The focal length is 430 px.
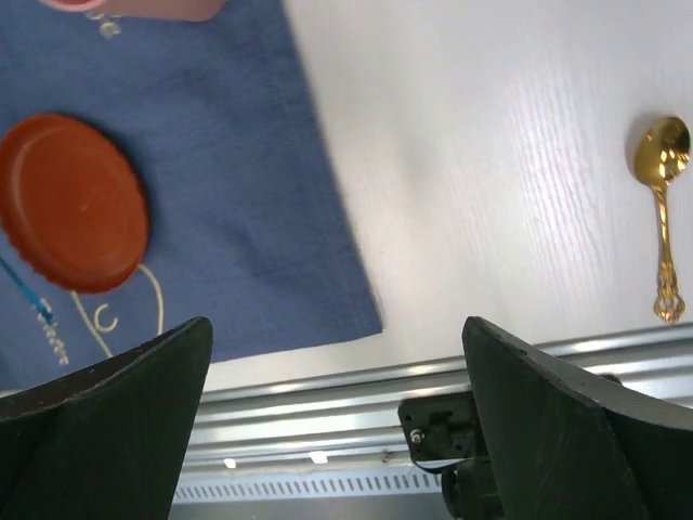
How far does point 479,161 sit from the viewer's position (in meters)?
0.330

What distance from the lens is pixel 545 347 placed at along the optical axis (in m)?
0.373

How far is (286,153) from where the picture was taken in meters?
0.358

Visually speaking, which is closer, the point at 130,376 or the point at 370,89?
the point at 130,376

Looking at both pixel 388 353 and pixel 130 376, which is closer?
pixel 130 376

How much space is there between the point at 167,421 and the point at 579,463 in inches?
3.79

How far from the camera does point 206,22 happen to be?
1.107 feet

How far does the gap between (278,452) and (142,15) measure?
0.436m

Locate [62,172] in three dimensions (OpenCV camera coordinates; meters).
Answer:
(-0.280, -0.090, 0.414)

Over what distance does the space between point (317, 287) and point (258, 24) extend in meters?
0.224

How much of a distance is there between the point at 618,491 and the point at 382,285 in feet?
1.045

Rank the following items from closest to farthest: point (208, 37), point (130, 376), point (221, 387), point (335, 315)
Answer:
point (130, 376)
point (208, 37)
point (335, 315)
point (221, 387)

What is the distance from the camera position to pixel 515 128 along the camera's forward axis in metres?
0.317

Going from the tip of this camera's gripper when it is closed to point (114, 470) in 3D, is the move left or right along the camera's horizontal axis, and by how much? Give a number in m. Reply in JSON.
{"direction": "left", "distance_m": 0.044}

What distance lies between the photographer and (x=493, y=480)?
0.939 feet

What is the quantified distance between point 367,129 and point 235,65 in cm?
12.0

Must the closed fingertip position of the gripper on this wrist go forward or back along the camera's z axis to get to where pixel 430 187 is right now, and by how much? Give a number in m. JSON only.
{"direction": "forward", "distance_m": 0.196}

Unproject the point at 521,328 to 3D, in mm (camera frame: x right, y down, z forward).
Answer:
(153, 57, 370)

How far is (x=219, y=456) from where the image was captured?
50.8cm

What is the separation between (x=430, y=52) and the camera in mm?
312

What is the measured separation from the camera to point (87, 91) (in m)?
0.380

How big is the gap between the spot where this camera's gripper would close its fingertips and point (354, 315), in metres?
0.249

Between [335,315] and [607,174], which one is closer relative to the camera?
[607,174]

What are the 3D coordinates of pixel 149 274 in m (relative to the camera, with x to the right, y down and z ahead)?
(-0.203, 0.011, 0.435)

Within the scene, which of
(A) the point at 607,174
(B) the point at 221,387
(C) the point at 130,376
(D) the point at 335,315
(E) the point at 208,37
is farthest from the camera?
(B) the point at 221,387

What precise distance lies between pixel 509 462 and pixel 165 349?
0.309 ft

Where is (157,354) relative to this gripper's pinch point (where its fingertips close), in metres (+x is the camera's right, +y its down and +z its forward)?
(-0.043, 0.003, -0.044)
